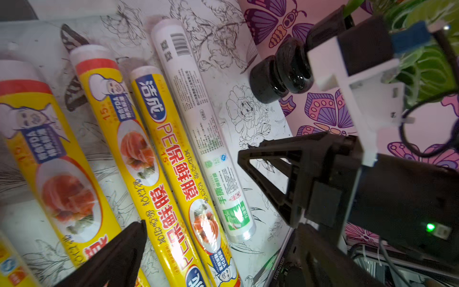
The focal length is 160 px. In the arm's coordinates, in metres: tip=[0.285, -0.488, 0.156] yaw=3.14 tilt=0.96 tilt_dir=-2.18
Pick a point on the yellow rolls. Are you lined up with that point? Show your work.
Yellow rolls: pixel (162, 152)
Spot straight below the gripper: (163, 212)
Offset right in the image ≈ -0.003 m
Offset up in the image ≈ 0.062 m
Image right, in the arm's axes = (cos(yaw), sin(yaw)) = (cos(3.14), sin(3.14)) = (-1.000, 0.002)
Image up, in the arm's axes = (-sin(yaw), cos(yaw)) = (-0.002, -1.000)
Move = offset right × image right + offset up × image up = -0.003 × (-1.000, 0.002) + 0.062 × (-0.002, -1.000) = (0.003, -0.062) m
New position = tip + move = (0.285, -0.488) + (0.003, -0.062) = (0.288, -0.550) m
Length of the move = √(0.003² + (-0.062)²) = 0.062 m
Lined up (within 0.02 m)? 0.062 ≥ 0.02, so no
